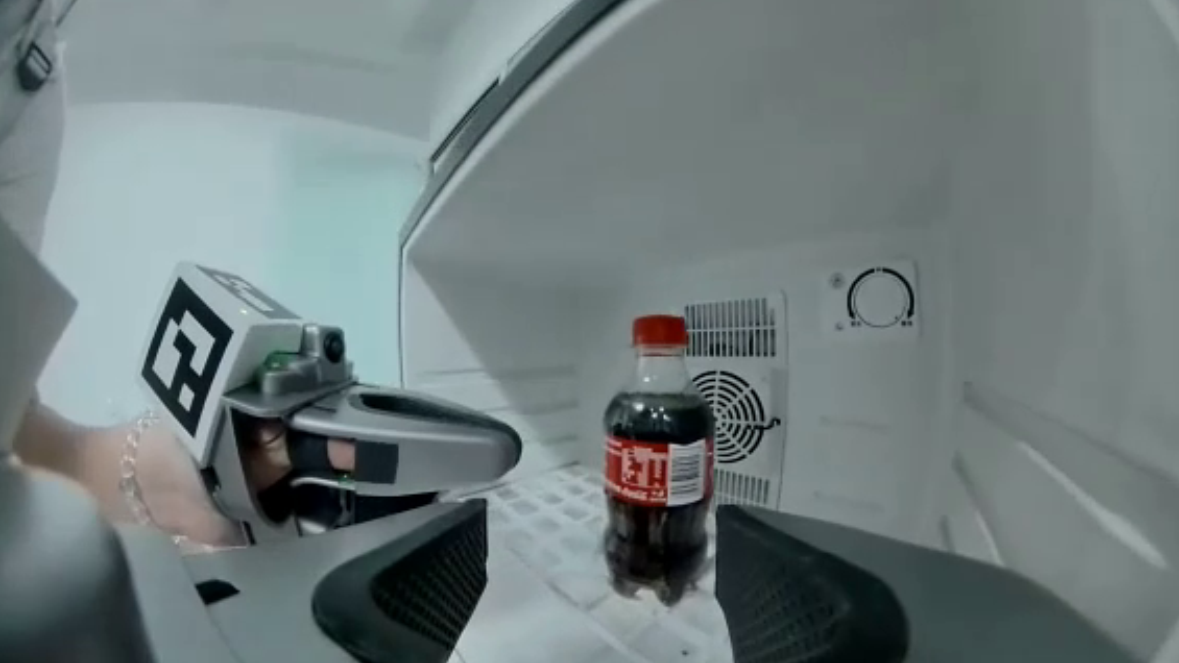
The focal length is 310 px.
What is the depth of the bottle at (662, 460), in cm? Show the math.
True size ≈ 5.4 cm
Edges: (606, 460), (712, 460)
Size in the image = 712 - 606 = 106 px
Distance from the camera = focal length × true size / size in the image = 310 × 5.4 / 106 = 15.8 cm
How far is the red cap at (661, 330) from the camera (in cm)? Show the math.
True size ≈ 2.7 cm
Edges: (633, 330), (685, 330)
Size in the image = 685 - 633 = 52 px
Distance from the camera = focal length × true size / size in the image = 310 × 2.7 / 52 = 16.1 cm
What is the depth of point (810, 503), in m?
0.198
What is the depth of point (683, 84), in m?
0.079
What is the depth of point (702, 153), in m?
0.115
